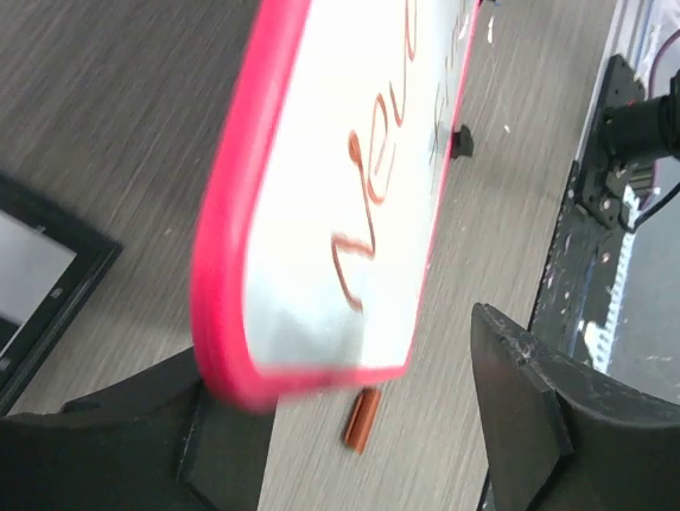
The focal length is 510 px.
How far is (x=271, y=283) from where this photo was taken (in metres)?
0.08

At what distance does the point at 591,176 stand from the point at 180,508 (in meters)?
0.52

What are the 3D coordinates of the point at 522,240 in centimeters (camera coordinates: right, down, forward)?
(16.5, -1.3, 45.0)

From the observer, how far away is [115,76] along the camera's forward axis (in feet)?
0.92

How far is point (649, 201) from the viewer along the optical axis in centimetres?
57.3

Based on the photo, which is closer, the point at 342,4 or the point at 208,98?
the point at 342,4

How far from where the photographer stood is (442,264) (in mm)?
396

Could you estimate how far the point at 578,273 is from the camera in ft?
1.61

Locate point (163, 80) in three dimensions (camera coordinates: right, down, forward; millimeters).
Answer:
(-98, -97, 293)

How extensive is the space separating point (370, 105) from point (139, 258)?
0.20 meters

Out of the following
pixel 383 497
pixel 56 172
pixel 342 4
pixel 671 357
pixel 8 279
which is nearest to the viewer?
pixel 342 4

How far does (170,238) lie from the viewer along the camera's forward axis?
29.0cm

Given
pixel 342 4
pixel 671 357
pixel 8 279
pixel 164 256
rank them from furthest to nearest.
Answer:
pixel 671 357 > pixel 164 256 > pixel 8 279 > pixel 342 4

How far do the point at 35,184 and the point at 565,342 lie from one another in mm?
436

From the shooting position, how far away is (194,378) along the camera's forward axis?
0.09m

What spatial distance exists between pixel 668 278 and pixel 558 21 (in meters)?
0.33

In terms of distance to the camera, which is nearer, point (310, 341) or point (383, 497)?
point (310, 341)

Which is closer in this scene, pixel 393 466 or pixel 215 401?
pixel 215 401

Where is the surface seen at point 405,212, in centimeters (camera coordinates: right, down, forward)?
(2.6, -1.7, 20.2)

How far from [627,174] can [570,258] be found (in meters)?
0.14

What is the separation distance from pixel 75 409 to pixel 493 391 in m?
0.08

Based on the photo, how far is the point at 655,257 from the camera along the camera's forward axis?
1.890ft

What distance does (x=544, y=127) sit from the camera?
1.572 feet
